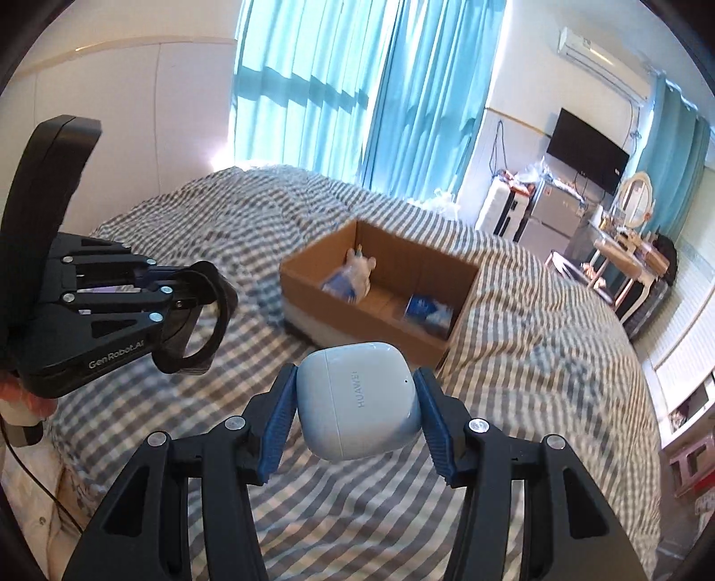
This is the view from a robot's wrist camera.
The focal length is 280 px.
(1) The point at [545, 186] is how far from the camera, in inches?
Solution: 58.2 in.
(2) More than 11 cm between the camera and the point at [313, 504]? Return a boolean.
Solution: True
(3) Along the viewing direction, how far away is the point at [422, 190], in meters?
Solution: 2.335 m.
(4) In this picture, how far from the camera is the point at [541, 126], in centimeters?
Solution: 148.7 cm.
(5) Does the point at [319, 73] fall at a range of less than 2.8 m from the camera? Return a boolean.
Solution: True
